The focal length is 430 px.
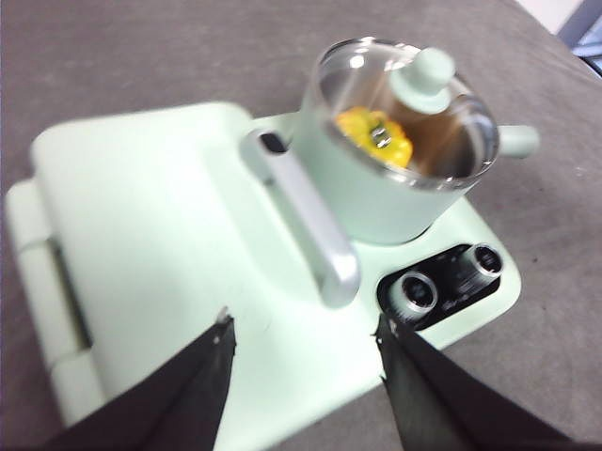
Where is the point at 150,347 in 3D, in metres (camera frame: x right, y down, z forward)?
(-0.088, 0.068, 0.240)

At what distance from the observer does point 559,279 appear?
1.603ft

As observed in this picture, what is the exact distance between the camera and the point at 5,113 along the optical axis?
0.394 meters

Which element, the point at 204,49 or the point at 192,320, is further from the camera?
the point at 204,49

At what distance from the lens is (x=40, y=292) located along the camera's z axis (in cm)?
25.3

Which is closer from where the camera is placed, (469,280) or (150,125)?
(150,125)

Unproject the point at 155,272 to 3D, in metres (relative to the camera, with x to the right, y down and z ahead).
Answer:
(-0.094, 0.028, 0.264)

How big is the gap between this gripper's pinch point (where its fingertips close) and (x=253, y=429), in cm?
14.1

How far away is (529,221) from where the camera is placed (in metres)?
0.528

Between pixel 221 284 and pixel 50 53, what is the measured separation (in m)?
0.354

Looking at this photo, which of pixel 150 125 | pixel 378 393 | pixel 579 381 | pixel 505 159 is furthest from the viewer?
pixel 505 159

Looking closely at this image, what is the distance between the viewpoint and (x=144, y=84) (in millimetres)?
465

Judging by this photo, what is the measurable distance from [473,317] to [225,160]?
0.238m

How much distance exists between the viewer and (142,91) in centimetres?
45.8

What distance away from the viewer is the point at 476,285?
0.367m

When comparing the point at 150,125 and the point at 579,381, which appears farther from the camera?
the point at 579,381

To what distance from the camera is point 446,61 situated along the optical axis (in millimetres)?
309

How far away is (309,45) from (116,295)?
0.466 meters

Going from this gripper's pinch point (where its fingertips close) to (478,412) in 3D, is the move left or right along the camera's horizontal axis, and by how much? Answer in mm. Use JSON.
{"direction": "right", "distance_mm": 28}

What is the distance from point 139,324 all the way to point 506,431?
219 mm

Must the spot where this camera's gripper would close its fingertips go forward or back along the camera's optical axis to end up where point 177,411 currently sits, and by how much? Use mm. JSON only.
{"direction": "back", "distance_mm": 42}

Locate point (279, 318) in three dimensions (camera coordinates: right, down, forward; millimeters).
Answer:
(-18, 58, 269)

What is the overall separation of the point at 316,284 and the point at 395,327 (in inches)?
7.00

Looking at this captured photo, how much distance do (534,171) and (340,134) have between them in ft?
1.338

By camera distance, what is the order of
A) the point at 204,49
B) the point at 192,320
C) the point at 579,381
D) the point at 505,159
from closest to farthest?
the point at 192,320 < the point at 579,381 < the point at 204,49 < the point at 505,159

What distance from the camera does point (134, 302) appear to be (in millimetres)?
250

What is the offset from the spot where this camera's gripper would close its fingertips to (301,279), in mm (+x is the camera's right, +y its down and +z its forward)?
(-5, 6, 164)
